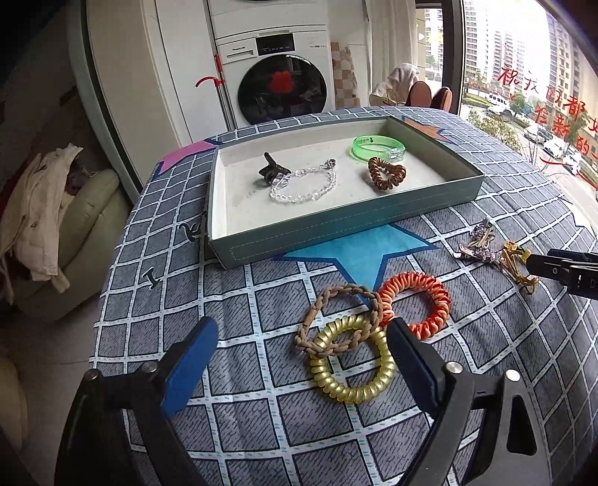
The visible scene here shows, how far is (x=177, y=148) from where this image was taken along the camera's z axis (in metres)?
0.841

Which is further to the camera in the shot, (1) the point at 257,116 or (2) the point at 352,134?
(1) the point at 257,116

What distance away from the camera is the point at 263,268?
0.185 metres

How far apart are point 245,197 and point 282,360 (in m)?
0.182

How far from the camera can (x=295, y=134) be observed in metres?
0.314

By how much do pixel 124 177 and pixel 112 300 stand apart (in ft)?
3.288

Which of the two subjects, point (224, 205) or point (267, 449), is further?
point (224, 205)

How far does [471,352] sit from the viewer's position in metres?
0.116

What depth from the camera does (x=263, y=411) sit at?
0.113 meters

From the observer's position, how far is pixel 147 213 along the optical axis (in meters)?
0.273

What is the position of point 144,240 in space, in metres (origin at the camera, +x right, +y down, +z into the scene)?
(-0.195, -0.019, 0.237)

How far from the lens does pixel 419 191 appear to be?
178 mm

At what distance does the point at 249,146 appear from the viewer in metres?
0.308

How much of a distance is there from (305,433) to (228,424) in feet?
0.155

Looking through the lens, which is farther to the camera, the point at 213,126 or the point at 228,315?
the point at 213,126

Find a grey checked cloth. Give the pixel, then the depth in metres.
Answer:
(239, 419), 0.110 metres

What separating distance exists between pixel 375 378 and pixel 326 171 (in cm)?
22.9

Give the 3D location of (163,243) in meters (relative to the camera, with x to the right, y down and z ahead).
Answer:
(-0.156, -0.014, 0.228)
